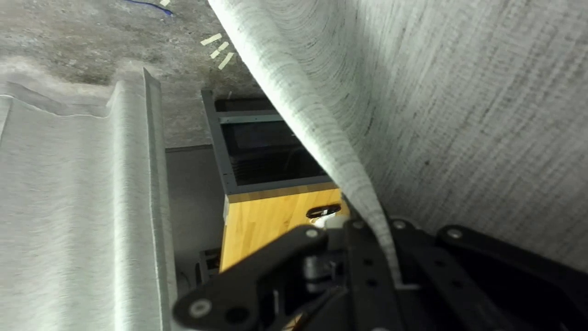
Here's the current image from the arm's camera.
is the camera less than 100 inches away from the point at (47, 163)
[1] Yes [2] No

1

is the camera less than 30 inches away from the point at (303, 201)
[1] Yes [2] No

2

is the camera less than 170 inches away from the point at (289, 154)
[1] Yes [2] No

1

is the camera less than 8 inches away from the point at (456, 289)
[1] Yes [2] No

1

